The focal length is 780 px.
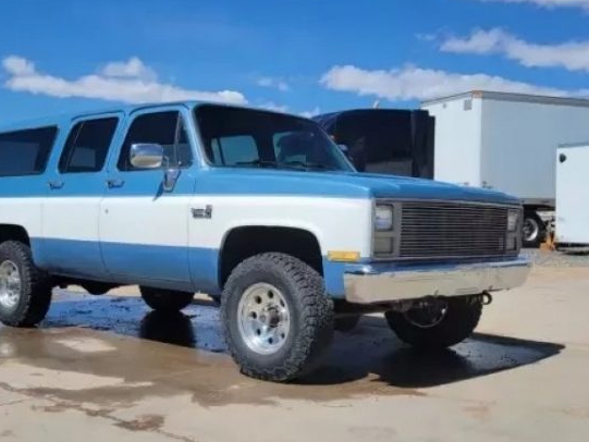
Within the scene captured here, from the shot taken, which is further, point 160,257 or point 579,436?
point 160,257

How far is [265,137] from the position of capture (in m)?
6.87

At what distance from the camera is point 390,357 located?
6.79 meters

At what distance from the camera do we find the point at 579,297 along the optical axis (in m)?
10.9

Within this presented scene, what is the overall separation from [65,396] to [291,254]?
1929 millimetres

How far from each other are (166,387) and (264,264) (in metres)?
1.12

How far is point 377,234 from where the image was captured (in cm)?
521

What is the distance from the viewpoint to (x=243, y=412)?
16.0 feet

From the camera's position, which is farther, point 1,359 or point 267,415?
point 1,359

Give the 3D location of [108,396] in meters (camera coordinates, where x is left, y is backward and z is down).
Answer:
(1.26, -5.20, 1.19)

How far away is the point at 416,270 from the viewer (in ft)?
17.7

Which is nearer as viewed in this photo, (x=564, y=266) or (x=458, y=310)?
(x=458, y=310)

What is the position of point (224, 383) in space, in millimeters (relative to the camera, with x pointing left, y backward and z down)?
(509, -5648, 1187)

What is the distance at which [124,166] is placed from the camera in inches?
274

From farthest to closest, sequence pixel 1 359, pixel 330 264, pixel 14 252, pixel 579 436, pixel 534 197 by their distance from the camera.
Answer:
1. pixel 534 197
2. pixel 14 252
3. pixel 1 359
4. pixel 330 264
5. pixel 579 436

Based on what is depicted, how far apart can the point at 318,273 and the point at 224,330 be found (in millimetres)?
882

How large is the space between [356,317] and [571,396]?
332 centimetres

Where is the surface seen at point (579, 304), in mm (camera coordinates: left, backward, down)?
(-3702, -10230, 1086)

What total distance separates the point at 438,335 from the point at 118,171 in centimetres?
323

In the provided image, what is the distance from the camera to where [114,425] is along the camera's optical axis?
4515mm

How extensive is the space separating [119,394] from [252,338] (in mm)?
1062

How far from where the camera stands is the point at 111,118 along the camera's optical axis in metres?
7.33

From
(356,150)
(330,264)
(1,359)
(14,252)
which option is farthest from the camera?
(356,150)
